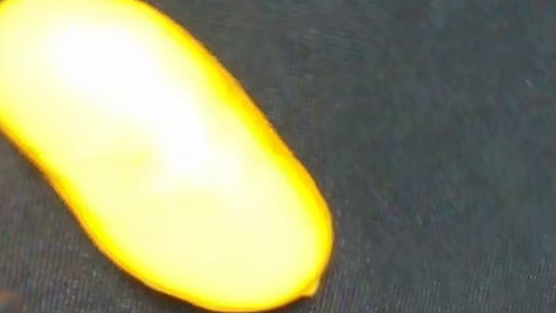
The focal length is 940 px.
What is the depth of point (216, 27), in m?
0.305
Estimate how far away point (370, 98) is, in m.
0.322
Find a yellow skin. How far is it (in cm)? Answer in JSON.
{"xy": [146, 137], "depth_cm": 25.5}
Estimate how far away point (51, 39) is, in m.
0.254
